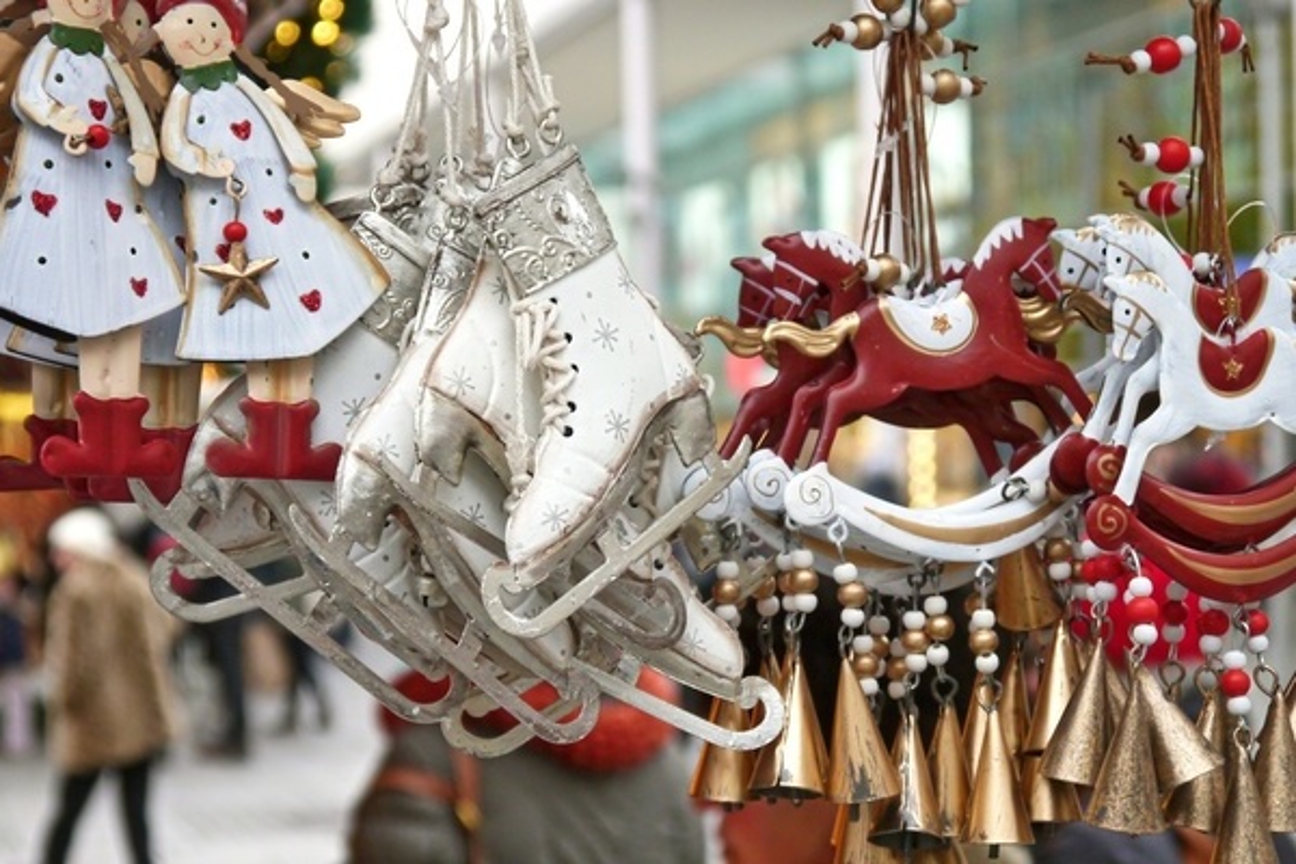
What distance separates the brass bell at (1128, 776) from the camera, in cm? Tell me briefly.
66.6 cm, roughly.
Say whether the ice skate boot at (586, 368) is located less than 31 cm from the camera that shot this. (Y/N)
N.
Could you estimate how far the red boot on figurine at (109, 443) is from the camera, in cm? Tell me briefly.
Approximately 64.7 cm.
I'd like the distance from the camera to the gold star ornament at (240, 277). Give it in cm. Tell me briefly.
Depth: 64.7 cm.
What's the distance from my viewpoint to pixel (487, 351), in cm? Tell me briefly.
63.5 cm or so.
